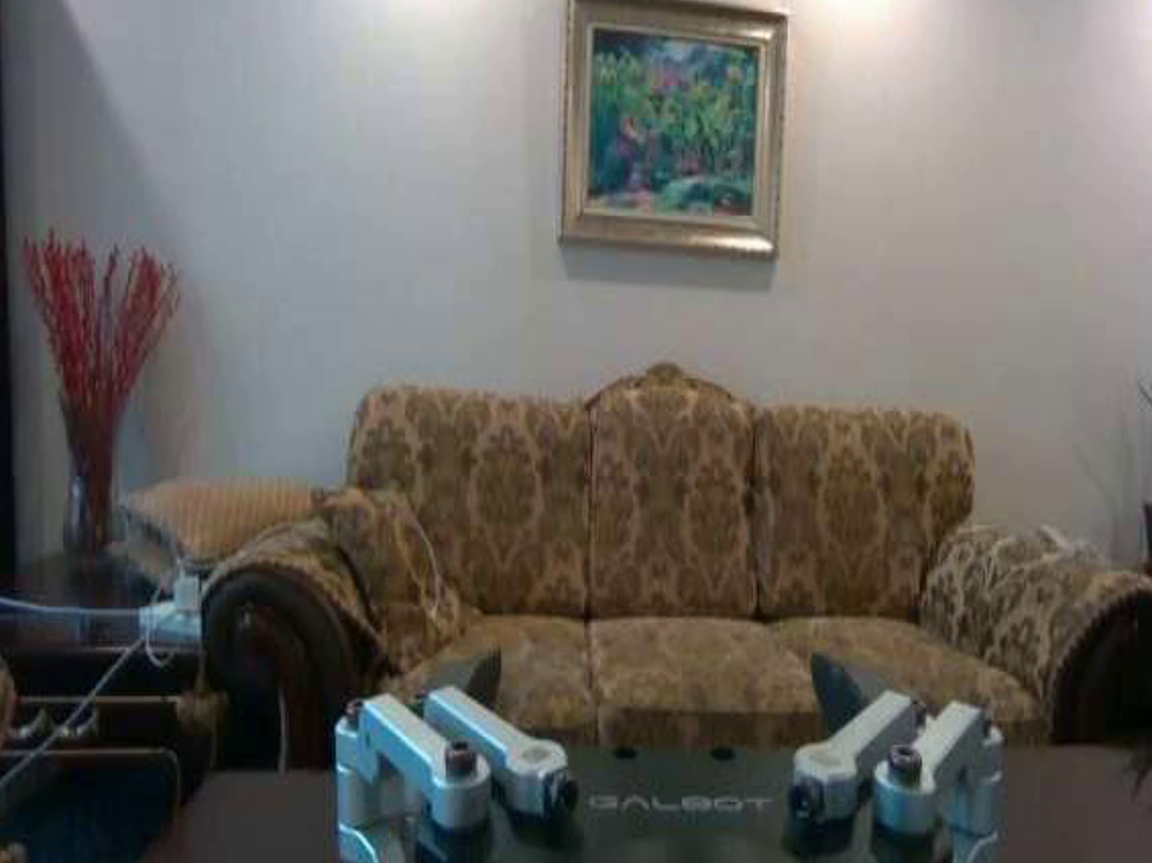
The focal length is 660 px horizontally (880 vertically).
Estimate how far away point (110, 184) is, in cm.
210.3
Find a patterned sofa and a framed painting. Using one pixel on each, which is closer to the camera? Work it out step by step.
Patterned sofa: pixel (658, 546), depth: about 199.1 cm
Framed painting: pixel (674, 123), depth: about 228.4 cm
Comparison: 199.1 < 228.4
Answer: patterned sofa
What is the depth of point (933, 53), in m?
2.376
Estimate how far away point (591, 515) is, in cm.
200.0
